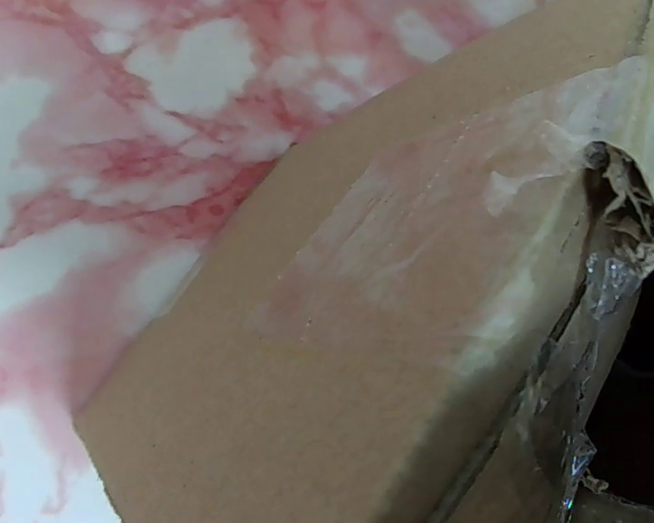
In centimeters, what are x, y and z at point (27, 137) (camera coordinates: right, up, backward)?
(-10.2, 4.3, -18.6)

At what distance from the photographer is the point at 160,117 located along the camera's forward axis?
211mm

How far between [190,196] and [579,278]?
0.167 m

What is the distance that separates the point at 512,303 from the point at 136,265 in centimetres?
15.9

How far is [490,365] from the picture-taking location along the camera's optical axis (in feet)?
0.214

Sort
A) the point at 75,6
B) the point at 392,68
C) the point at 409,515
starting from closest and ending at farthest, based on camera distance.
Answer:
the point at 409,515, the point at 75,6, the point at 392,68

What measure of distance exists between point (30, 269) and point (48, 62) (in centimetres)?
7.4

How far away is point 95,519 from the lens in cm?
18.0

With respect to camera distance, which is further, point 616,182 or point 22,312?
point 22,312

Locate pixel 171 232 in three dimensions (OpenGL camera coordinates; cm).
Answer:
(-5.4, 1.0, -20.8)

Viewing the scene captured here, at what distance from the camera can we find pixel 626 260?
0.221 feet

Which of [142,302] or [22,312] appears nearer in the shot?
[22,312]

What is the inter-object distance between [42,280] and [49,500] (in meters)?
0.073

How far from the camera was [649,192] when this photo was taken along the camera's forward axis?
0.211 ft

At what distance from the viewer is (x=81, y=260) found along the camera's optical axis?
19.1 centimetres

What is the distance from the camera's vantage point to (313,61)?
245 mm

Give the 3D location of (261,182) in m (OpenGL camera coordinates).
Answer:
(-0.024, 0.029, -0.225)

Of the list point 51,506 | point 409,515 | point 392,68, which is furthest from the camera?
point 392,68

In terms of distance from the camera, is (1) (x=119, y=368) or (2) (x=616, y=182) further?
(1) (x=119, y=368)

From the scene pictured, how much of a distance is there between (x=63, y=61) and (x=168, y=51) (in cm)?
4.1

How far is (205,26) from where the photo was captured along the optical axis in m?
0.223

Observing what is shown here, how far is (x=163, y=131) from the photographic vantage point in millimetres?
210

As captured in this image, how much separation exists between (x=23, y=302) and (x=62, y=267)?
0.018 meters
